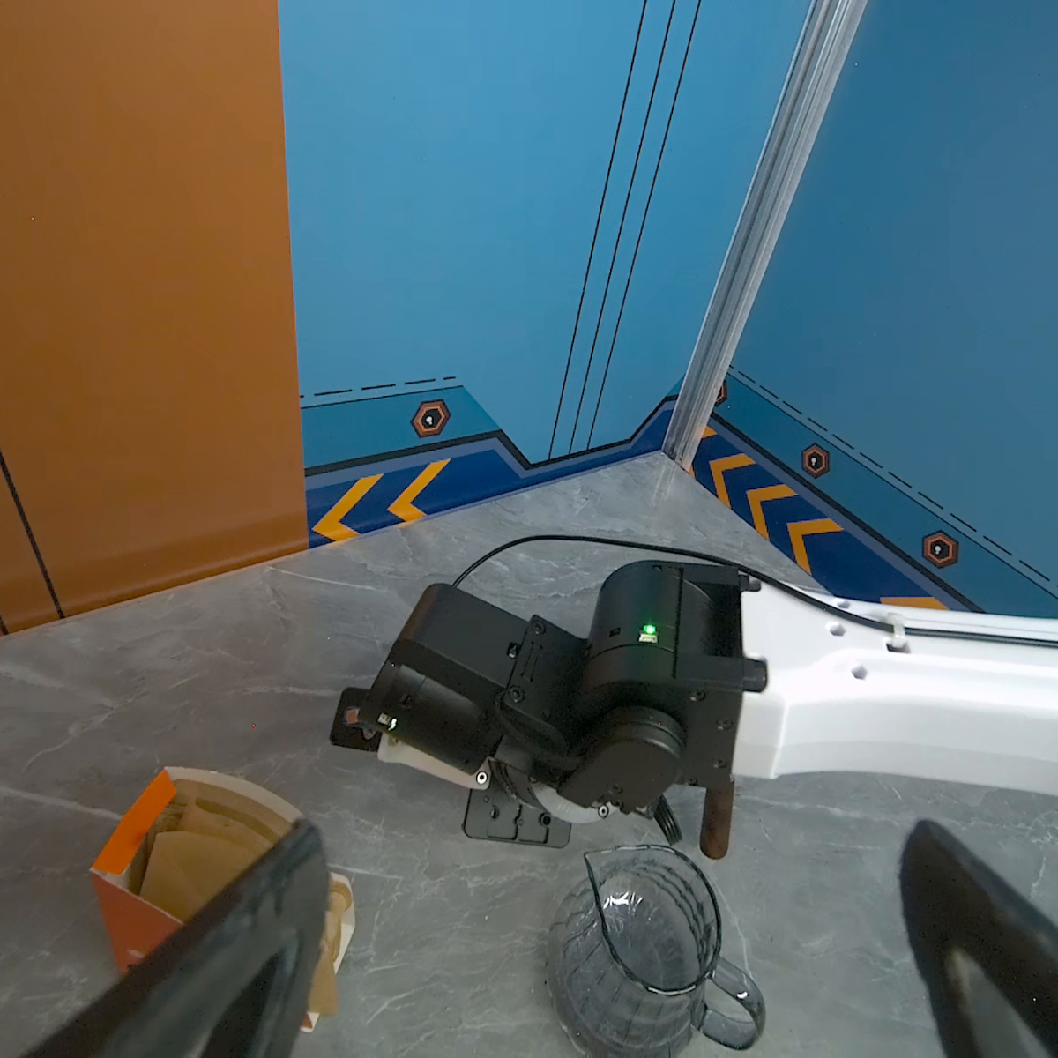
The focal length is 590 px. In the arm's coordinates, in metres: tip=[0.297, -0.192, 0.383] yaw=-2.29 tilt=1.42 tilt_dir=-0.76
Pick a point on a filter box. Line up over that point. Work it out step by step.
Filter box: at (115, 892)
Where the gripper would land: below the image
Gap right in the image ≈ -0.178 m
Gap up in the image ≈ 0.090 m
Image right, in the arm's axes = (cos(yaw), sin(yaw)) = (cos(-2.29), sin(-2.29)) = (-0.659, -0.752)
Image up, in the arm's axes = (-sin(yaw), cos(yaw)) = (0.752, -0.659)
Move = gap right · image right + gap up · image up = -0.178 · (-0.659, -0.752) + 0.090 · (0.752, -0.659) = (0.185, 0.075) m
Goal = tip + move = (0.297, -0.192) + (0.185, 0.075) = (0.482, -0.117) m
Length of the move = √(0.185² + 0.075²) = 0.200 m
Already lined up (within 0.02 m)? 0.200 ≥ 0.02, so no
